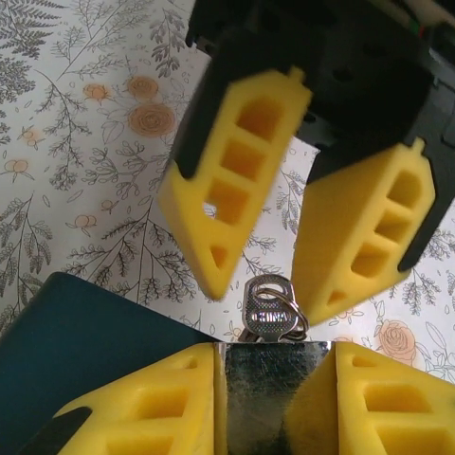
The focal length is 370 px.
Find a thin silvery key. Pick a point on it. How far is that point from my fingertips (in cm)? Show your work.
Where the fingertips would meet: pixel (274, 363), depth ≈ 9.4 cm
Thin silvery key: pixel (269, 317), depth ≈ 9.5 cm
Ahead = object depth − fingertip depth = 9.5 − 9.4 = 0.1 cm
Right of the fingertips ≈ -0.1 cm
Down from the fingertips ≈ -1.1 cm
Straight-line distance = √(ahead² + right² + down²) = √(0.1² + (-0.1)² + (-1.1)²) = 1.1 cm
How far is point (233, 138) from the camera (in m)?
0.093
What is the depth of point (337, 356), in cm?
8.2
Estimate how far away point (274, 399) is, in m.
0.083
